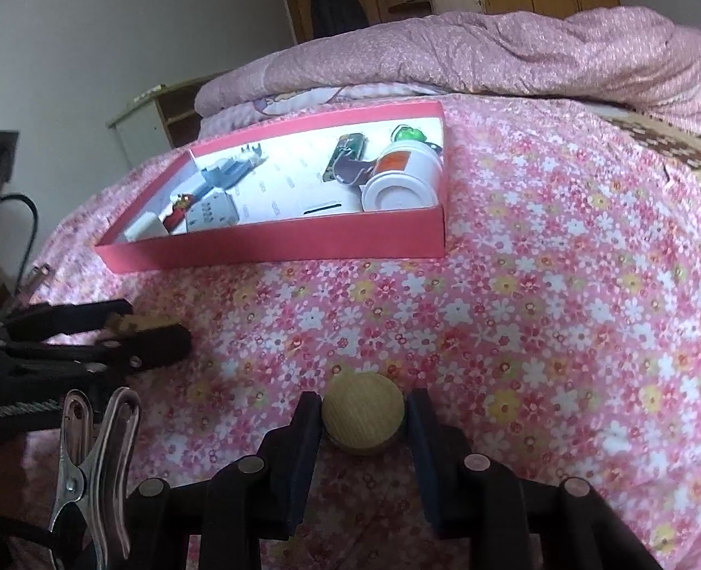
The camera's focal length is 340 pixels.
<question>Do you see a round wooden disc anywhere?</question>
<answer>yes</answer>
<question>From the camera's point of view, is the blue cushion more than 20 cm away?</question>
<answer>not in view</answer>
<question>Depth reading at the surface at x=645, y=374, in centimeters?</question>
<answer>9.7 cm</answer>
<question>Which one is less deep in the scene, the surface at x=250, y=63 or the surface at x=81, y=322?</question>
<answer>the surface at x=81, y=322</answer>
